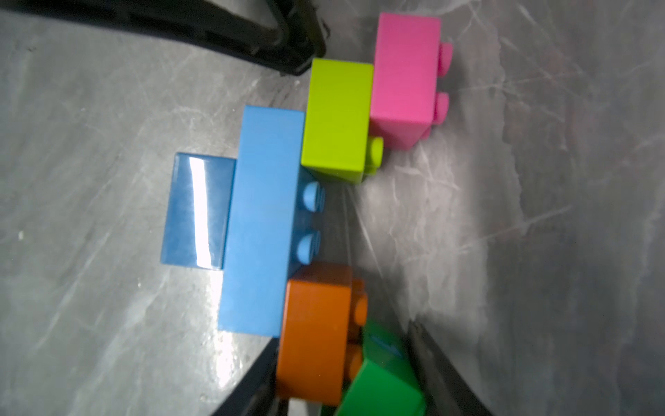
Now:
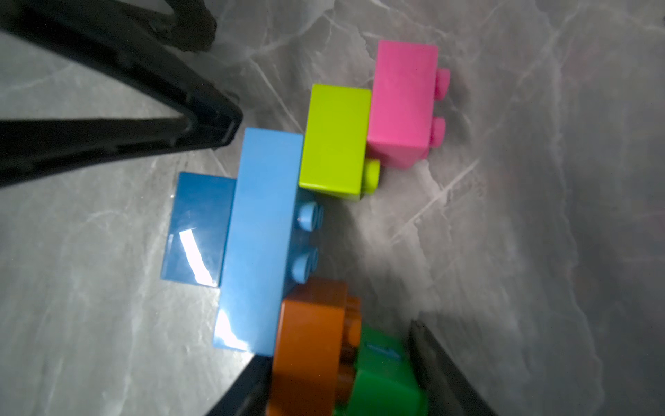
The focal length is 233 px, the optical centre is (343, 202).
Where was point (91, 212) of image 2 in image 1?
[180, 104]
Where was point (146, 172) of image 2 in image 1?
[245, 88]
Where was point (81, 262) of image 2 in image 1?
[156, 149]
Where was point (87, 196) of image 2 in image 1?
[180, 87]
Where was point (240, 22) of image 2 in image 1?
out of view
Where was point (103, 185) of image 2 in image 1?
[199, 83]
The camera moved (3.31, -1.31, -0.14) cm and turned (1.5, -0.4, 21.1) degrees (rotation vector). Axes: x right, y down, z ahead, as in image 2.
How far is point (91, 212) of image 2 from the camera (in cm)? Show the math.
Match in image 1: (180, 104)
Lens distortion: small
With the camera's turn undone = (180, 104) rotated by (-1.5, 0.4, -21.1) degrees = (161, 175)
Parallax in x = 161 - 91 = 70 px
Pixels from centre = 161 - 343 = -182 px
Depth = (focal length × move right - pixels from centre × move ahead) / parallax = (233 × 3.31 - (-182) × (-0.14)) / 70 = (771.23 - 25.48) / 70 = 745.75 / 70 = 10.7 cm
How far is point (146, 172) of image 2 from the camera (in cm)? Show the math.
Match in image 1: (245, 88)
Lens distortion: small, but non-square pixels can throw off triangulation
Depth by eye ≈ 10.5 cm
